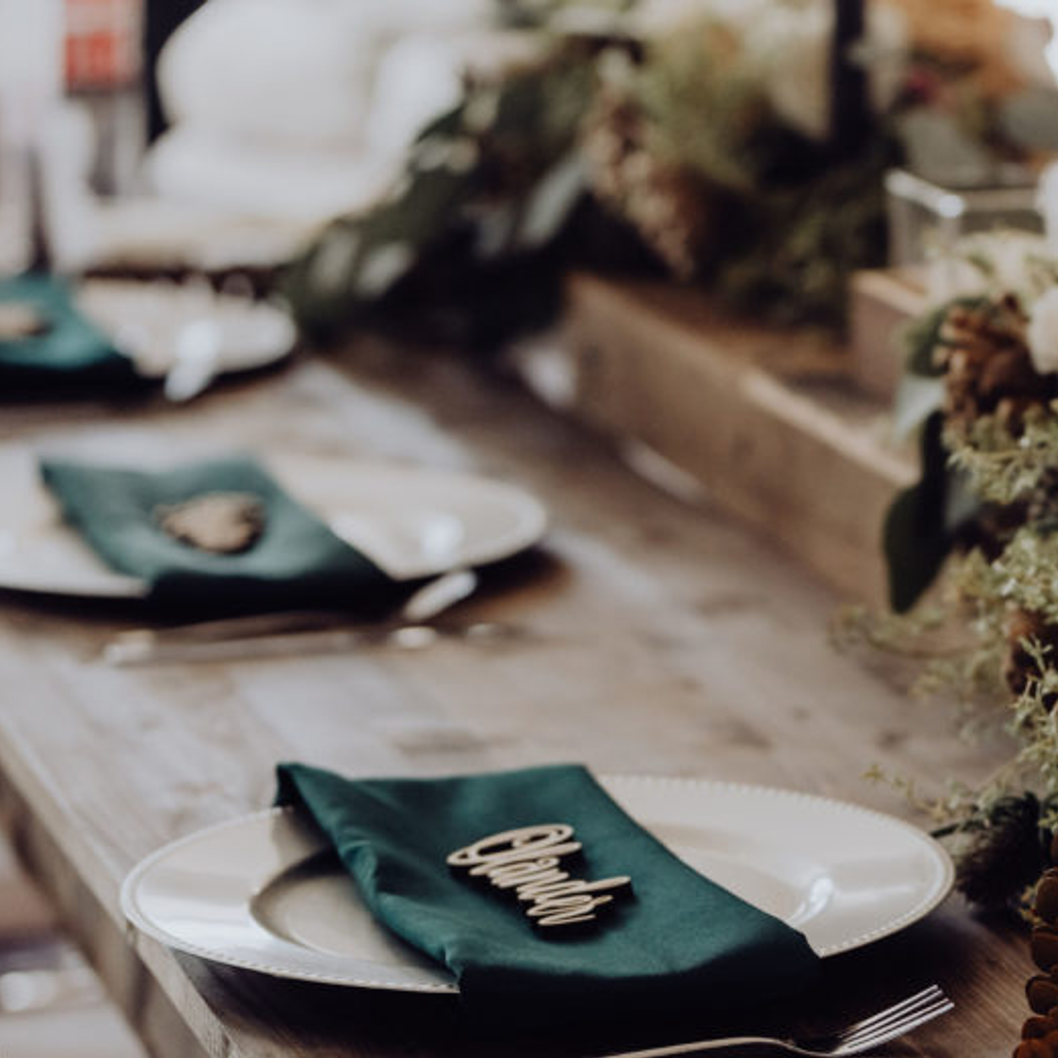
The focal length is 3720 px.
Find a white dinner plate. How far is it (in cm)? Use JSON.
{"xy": [700, 818], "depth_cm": 153.8}
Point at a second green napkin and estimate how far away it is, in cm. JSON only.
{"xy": [495, 930], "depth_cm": 139.5}
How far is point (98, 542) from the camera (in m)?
1.94
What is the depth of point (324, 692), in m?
1.80
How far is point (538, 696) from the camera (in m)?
1.80
